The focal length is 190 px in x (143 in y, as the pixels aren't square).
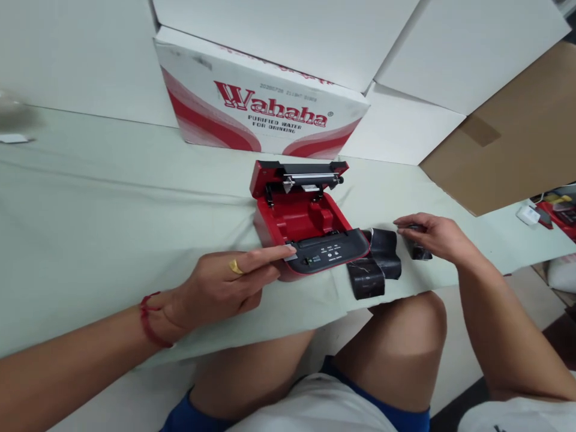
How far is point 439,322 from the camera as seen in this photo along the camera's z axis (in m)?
0.283

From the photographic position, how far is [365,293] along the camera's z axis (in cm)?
29.1

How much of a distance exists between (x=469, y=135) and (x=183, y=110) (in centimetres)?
68.9

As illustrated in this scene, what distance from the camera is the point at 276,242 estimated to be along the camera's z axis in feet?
0.801

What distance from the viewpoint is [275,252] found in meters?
0.195

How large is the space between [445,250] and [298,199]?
0.251m

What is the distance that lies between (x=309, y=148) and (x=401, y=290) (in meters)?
0.451

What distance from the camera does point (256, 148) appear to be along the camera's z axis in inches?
17.84

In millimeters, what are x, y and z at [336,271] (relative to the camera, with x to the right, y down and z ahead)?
(83, 126, 314)

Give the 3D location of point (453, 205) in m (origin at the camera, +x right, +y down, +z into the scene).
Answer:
(0.540, -0.047, 0.520)

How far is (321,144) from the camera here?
0.446m

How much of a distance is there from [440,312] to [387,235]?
0.206 metres

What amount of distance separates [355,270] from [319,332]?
56.1 centimetres

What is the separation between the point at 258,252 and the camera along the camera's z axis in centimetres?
18.5

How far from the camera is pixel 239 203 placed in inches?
13.94

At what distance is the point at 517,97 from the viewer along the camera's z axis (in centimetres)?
35.1

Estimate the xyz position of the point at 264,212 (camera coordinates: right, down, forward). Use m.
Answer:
(-0.029, -0.006, 0.266)

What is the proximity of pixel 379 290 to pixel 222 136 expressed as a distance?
0.485m
